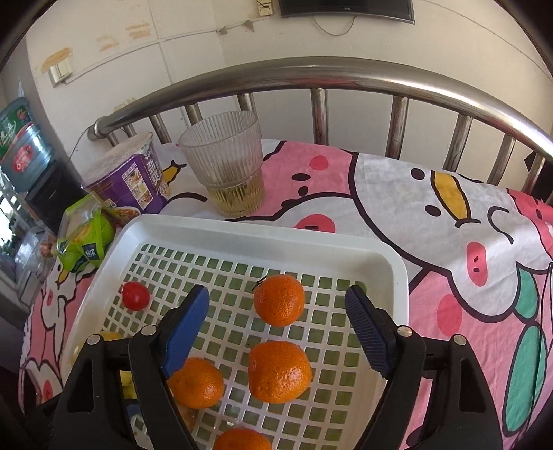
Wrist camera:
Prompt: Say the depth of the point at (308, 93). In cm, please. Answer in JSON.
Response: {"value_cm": 114.4}

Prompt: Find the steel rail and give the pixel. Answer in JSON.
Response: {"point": [311, 74]}

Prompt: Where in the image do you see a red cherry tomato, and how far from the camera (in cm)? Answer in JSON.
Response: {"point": [136, 295], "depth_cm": 16.6}

